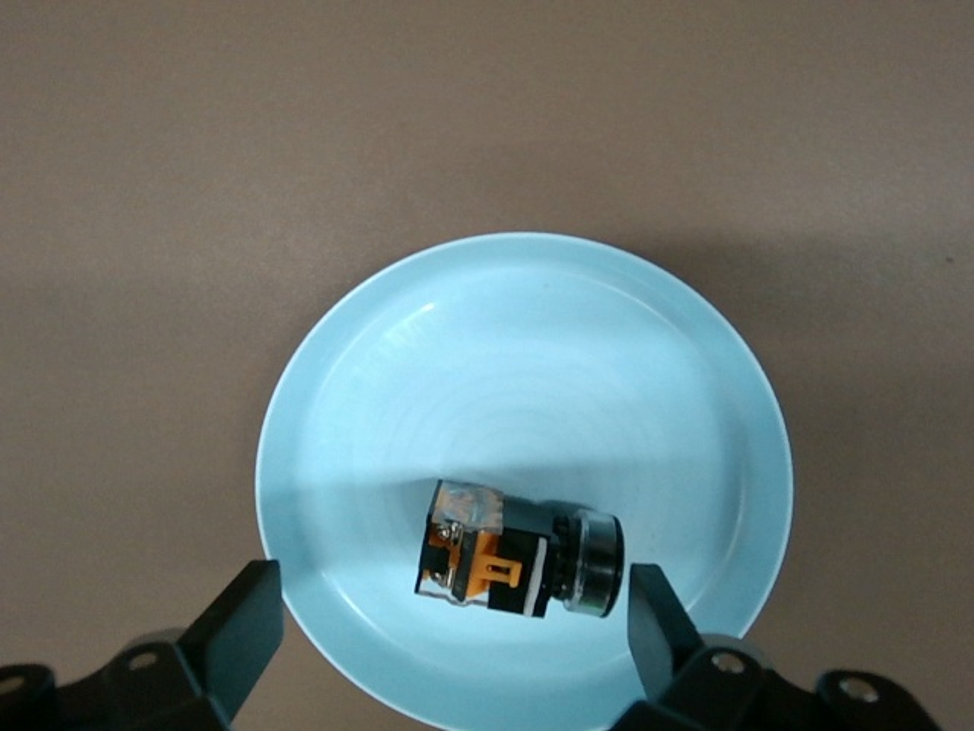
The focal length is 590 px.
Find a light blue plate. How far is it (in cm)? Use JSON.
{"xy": [542, 366], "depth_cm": 21.2}
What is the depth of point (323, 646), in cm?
21.8
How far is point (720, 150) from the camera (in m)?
0.202
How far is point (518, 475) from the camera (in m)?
0.221
